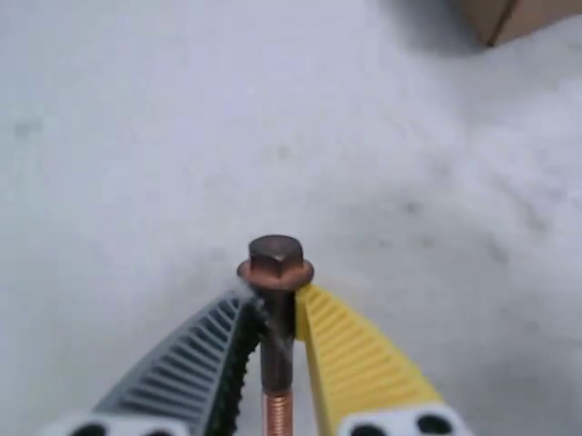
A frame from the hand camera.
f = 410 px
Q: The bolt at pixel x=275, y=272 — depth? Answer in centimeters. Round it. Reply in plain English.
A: The camera depth at the bolt at pixel x=275, y=272 is 11cm.
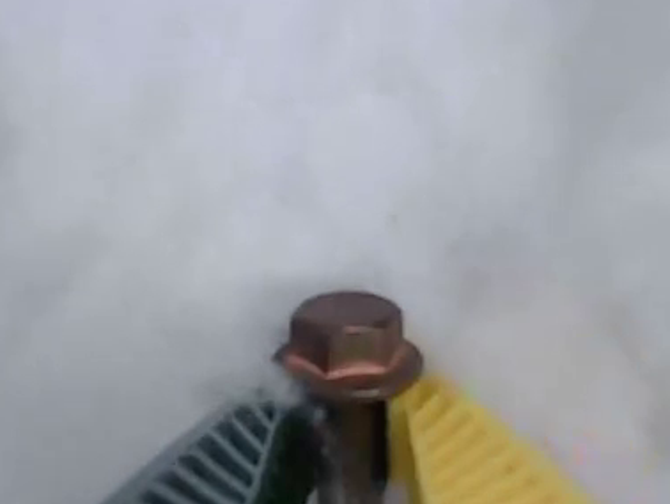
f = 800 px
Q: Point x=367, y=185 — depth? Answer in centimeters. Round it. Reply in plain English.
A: The camera depth at point x=367, y=185 is 11cm.
